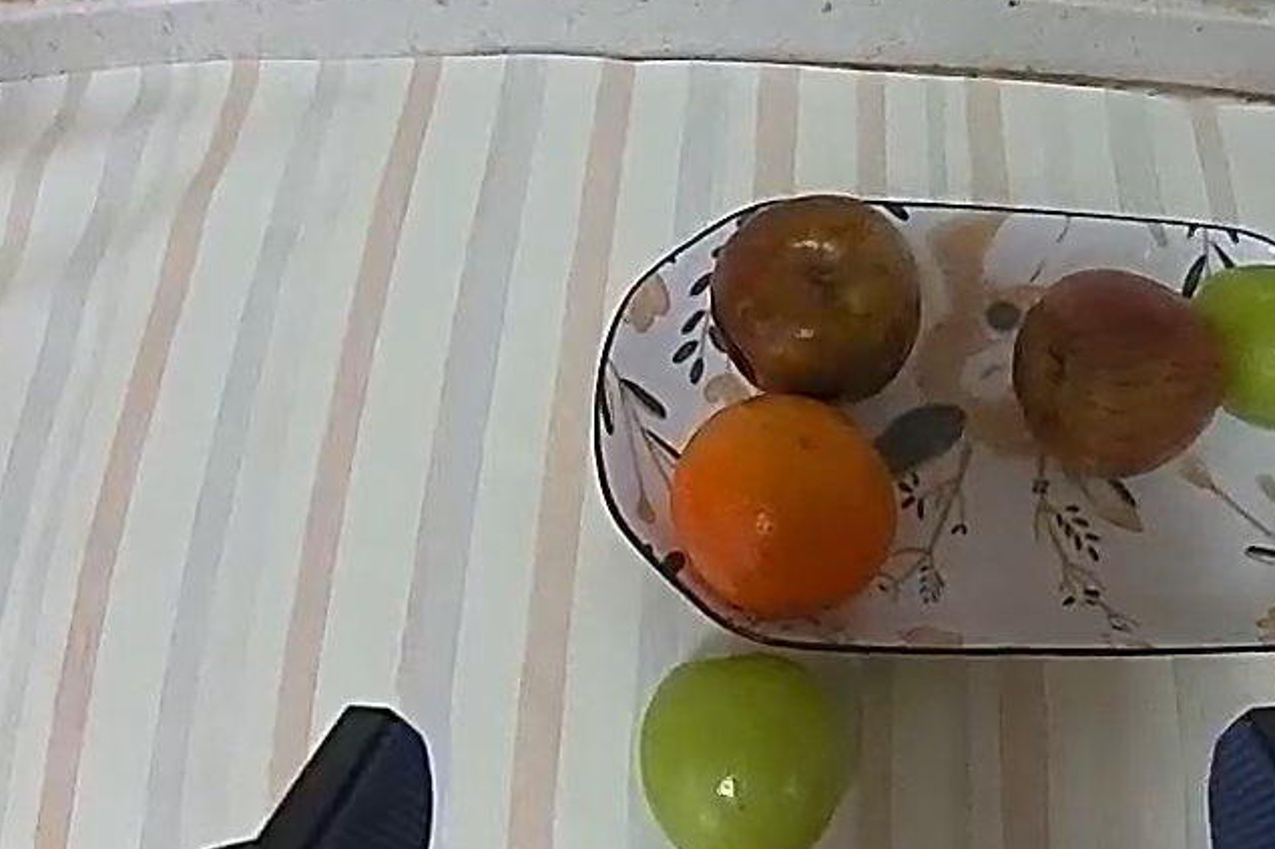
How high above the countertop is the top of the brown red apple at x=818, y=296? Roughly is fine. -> 7cm
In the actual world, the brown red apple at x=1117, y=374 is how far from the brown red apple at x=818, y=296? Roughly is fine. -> 9cm
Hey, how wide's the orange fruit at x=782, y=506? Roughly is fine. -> 6cm
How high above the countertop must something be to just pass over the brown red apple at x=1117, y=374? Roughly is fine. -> 7cm
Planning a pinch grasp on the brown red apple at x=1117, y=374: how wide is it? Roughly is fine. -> 6cm
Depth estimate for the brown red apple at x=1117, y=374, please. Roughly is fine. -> 35cm
